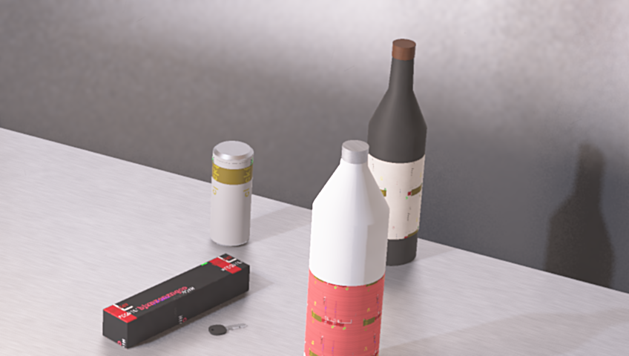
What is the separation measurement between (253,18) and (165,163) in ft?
1.012

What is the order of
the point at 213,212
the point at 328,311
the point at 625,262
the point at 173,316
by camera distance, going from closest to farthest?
the point at 328,311 < the point at 173,316 < the point at 213,212 < the point at 625,262

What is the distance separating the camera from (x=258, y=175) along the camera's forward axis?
3.279 meters

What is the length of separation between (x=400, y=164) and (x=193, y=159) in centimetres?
64.4

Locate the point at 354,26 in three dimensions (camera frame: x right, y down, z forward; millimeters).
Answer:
(57, -220, 3104)

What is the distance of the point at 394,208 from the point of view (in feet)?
9.110

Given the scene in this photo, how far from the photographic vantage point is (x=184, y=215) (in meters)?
2.912

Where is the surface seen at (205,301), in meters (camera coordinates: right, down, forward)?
(-0.136, 0.154, 2.673)

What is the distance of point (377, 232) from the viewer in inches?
95.46

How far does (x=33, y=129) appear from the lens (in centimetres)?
343.5

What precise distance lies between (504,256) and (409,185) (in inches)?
16.57

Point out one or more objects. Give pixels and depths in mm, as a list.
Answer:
- bottle (399, 154): 2742 mm
- key (222, 328): 2640 mm

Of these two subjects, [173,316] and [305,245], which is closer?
[173,316]

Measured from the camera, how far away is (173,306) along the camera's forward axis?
263.0 centimetres

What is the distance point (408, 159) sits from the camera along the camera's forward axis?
2.748 meters

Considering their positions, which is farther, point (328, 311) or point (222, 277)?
point (222, 277)

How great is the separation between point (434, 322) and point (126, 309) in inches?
15.32

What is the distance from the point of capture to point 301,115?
3.203 metres
